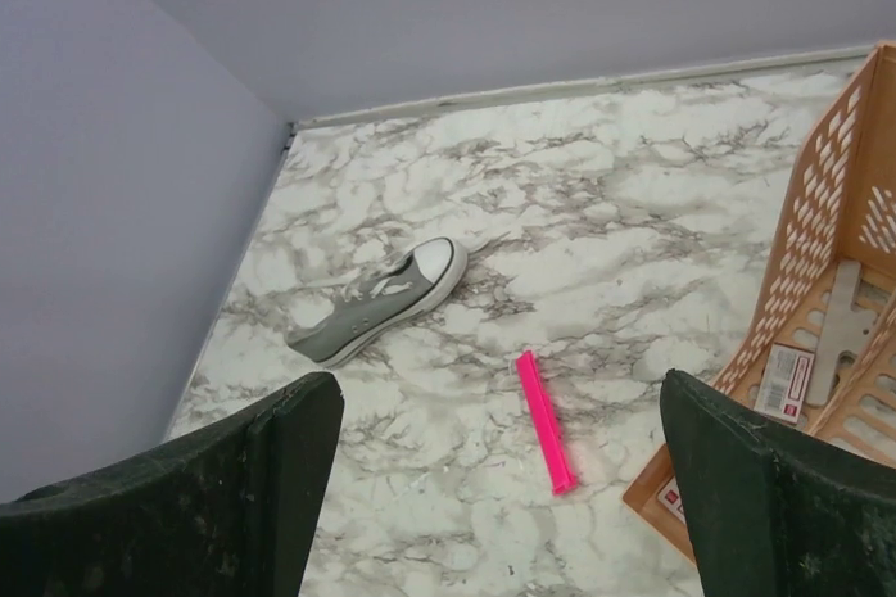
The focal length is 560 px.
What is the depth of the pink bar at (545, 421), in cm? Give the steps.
Real size: about 15.6 cm
Edge pixels: (525, 352), (566, 490)
Apparent size = sqrt((566 - 525)^2 + (490 - 352)^2) = 144 px
Depth = focal length * real size / apparent size = 560 * 15.6 / 144 = 60.7 cm
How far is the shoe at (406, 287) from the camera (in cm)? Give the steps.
Real size: about 26.2 cm
Edge pixels: (300, 353), (465, 252)
Apparent size = sqrt((465 - 300)^2 + (353 - 252)^2) = 193 px
Depth = focal length * real size / apparent size = 560 * 26.2 / 193 = 76.0 cm
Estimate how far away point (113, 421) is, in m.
0.81
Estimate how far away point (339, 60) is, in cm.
87.3
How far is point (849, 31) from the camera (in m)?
0.64
